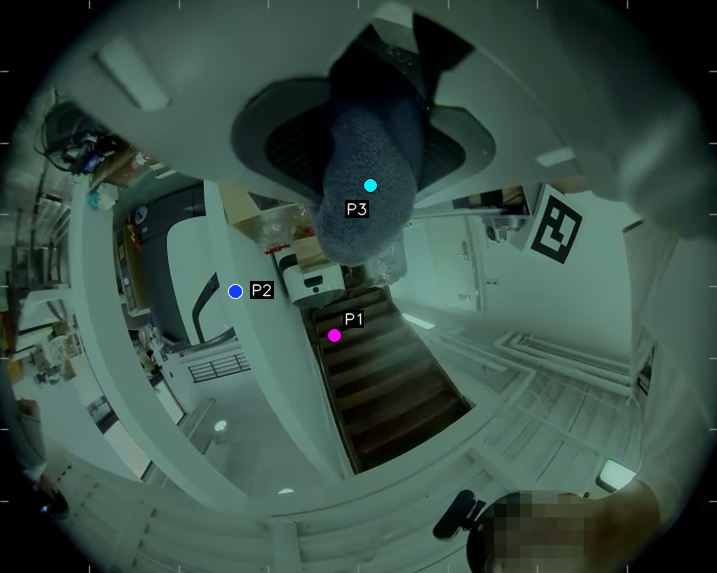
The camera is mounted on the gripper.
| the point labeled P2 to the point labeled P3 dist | 0.82 m. |
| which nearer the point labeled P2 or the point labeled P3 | The point labeled P3. |
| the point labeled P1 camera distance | 2.20 m. |
